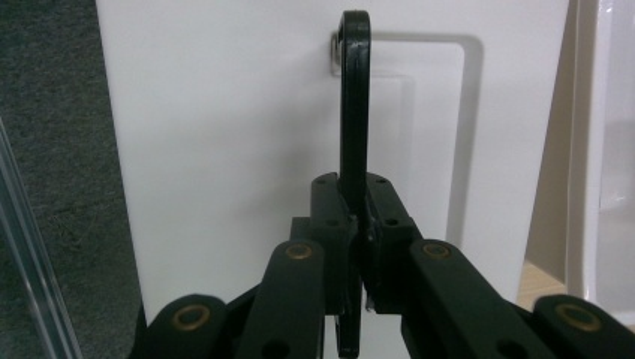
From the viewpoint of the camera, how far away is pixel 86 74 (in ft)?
2.654

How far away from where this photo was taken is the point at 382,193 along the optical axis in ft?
0.310

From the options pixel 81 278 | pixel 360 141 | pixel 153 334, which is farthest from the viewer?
pixel 81 278

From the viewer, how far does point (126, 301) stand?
3.111 feet

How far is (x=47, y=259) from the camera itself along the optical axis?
2.922 feet

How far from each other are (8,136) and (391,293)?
43.13 inches

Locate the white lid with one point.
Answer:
(225, 150)

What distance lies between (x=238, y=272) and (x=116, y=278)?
3.043ft

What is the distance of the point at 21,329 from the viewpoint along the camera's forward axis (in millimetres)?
902

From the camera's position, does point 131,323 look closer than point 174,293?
No

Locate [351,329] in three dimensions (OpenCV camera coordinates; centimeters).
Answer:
(1.0, 4.4, 9.5)

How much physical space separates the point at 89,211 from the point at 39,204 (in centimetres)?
12.2

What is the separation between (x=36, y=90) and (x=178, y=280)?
904 mm

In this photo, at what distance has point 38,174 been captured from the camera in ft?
2.765

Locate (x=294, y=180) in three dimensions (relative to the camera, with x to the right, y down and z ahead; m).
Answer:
(-0.014, 0.000, 0.191)

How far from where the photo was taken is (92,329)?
0.956 meters

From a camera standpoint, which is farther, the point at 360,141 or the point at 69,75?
the point at 69,75

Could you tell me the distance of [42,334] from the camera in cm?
91.0
